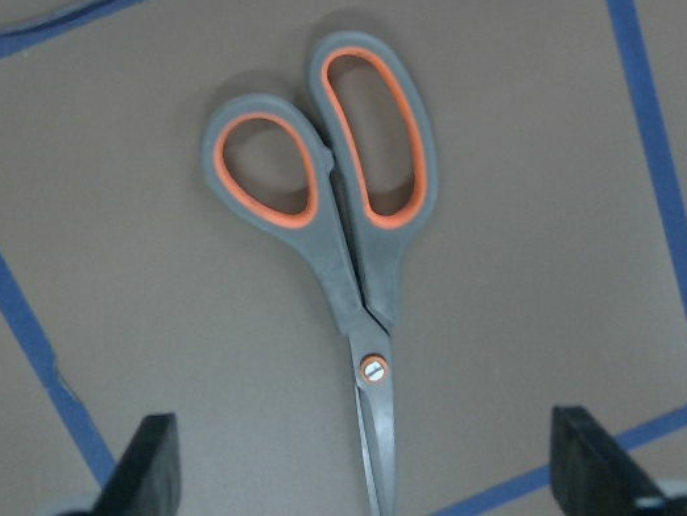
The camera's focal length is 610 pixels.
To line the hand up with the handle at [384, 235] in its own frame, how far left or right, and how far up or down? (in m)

Right by 0.012 metres and up by 0.040 metres

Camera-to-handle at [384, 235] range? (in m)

Approximately 0.217 metres

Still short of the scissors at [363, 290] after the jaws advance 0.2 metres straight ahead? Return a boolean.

False

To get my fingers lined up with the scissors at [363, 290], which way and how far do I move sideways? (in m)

Right by 0.005 metres

